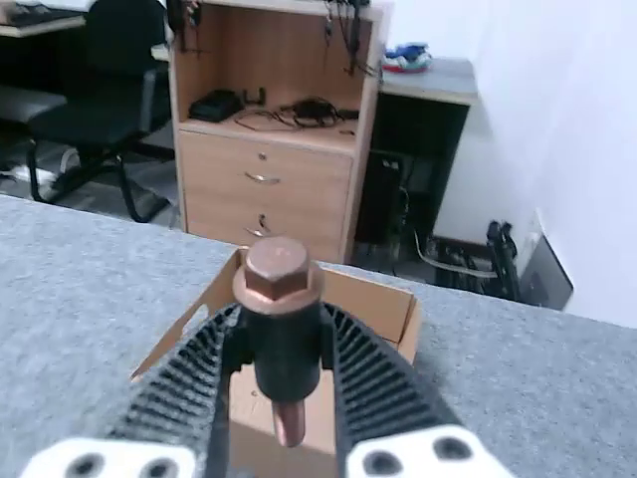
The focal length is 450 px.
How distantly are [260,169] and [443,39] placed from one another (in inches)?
29.71

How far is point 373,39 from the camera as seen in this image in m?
1.042

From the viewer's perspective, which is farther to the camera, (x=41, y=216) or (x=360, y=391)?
(x=41, y=216)

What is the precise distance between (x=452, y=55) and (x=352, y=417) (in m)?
1.565

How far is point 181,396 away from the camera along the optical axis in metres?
0.090

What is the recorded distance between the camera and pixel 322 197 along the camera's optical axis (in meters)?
1.200

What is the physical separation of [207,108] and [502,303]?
3.180 feet

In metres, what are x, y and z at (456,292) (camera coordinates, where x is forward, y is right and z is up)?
(0.510, 0.162, -0.066)

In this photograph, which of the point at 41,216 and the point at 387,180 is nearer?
the point at 41,216

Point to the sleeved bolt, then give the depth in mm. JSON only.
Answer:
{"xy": [280, 278], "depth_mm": 110}

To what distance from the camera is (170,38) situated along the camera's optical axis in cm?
110.7

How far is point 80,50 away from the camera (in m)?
1.806

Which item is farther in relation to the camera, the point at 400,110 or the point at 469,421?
the point at 400,110

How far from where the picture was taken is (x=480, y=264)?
1500 millimetres

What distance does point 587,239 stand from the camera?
3.130 feet

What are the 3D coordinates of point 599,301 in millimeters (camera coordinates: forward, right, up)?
(863, 546, -129)

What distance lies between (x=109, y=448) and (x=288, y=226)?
1.206 m

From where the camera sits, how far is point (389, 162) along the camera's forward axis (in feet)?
4.747
